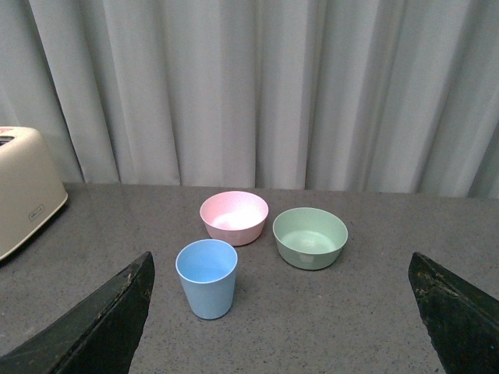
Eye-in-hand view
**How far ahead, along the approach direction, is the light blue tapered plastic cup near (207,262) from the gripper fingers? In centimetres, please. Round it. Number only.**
25

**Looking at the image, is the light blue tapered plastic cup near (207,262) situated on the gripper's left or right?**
left

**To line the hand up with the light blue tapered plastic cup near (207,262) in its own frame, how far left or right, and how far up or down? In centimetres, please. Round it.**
7 to the left; 23 down

